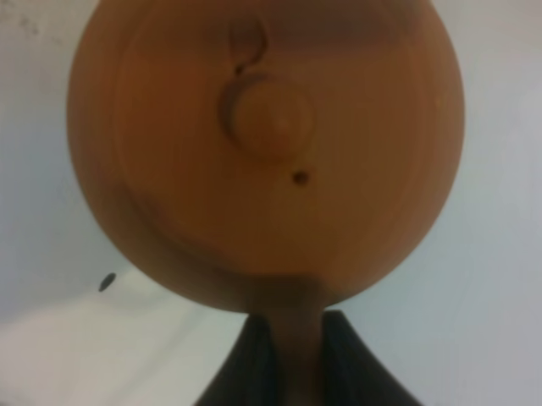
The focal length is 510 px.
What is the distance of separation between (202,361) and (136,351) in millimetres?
75

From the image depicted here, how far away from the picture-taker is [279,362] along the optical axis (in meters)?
0.11

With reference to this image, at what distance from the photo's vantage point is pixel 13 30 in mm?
157

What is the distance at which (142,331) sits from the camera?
27.9 cm

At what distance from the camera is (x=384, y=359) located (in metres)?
0.35

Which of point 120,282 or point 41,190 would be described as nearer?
point 41,190

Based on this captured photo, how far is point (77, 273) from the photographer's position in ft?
0.73

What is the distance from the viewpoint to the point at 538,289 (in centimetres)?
35.8

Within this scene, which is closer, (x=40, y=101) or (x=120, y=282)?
(x=40, y=101)

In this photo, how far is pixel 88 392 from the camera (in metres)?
0.26

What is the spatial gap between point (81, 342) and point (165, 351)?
71 mm

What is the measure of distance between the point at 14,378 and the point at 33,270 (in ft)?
0.17

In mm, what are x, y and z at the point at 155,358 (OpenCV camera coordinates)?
(-66, 88, 299)

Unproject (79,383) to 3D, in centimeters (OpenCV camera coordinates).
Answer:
(-9.3, 8.7, 25.3)

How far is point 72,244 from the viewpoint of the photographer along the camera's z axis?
21.6 centimetres

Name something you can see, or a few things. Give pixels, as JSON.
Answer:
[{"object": "knobbed lid", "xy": [271, 118]}, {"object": "brown teapot", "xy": [267, 151]}]

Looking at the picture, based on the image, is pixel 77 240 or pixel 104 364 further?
pixel 104 364

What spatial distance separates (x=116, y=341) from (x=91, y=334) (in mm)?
21
